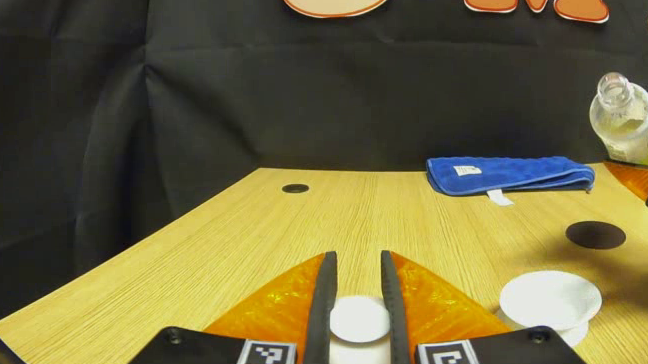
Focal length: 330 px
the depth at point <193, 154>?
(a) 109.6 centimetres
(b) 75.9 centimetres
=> (b) 75.9 centimetres
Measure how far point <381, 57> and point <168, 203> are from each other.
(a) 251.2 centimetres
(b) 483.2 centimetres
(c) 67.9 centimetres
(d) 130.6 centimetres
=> (c) 67.9 centimetres
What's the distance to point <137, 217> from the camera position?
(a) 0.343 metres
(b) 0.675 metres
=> (b) 0.675 metres
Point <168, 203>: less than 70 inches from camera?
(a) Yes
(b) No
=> (a) Yes
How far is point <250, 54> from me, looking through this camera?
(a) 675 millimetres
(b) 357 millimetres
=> (a) 675 millimetres
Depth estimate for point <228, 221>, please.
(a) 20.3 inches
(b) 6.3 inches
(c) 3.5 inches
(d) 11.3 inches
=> (a) 20.3 inches
